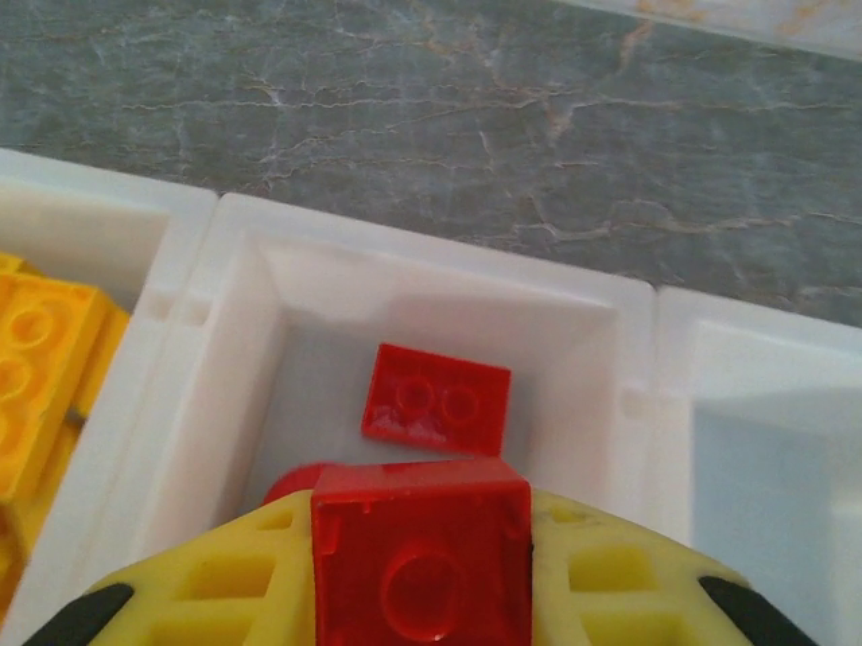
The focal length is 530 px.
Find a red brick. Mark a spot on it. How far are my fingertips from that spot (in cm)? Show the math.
Where the fingertips would meet: pixel (430, 520), depth ≈ 9.4 cm
Red brick: pixel (420, 565), depth ≈ 6.8 cm
Forward = object depth - fingertip depth = 6.8 - 9.4 = -2.6 cm
Right of the fingertips ≈ -0.2 cm
Down from the fingertips ≈ -0.3 cm
Total distance = √(forward² + right² + down²) = √((-2.6)² + (-0.2)² + (-0.3)²) = 2.6 cm
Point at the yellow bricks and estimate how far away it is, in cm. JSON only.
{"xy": [41, 364], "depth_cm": 15.5}
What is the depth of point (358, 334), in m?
0.201
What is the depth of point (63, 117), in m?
0.236
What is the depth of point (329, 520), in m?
0.068
